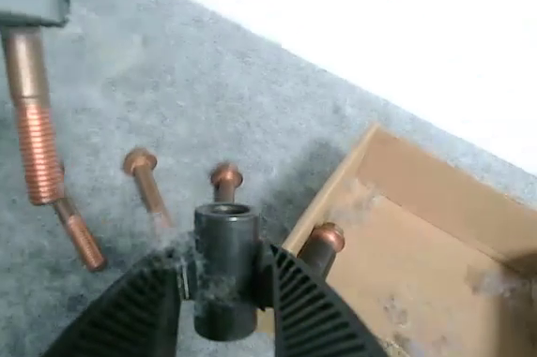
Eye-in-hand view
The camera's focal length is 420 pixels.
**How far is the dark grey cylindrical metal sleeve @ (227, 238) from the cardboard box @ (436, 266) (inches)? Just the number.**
9

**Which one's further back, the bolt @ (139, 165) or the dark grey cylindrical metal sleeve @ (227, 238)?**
bolt

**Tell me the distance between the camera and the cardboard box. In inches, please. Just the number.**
11

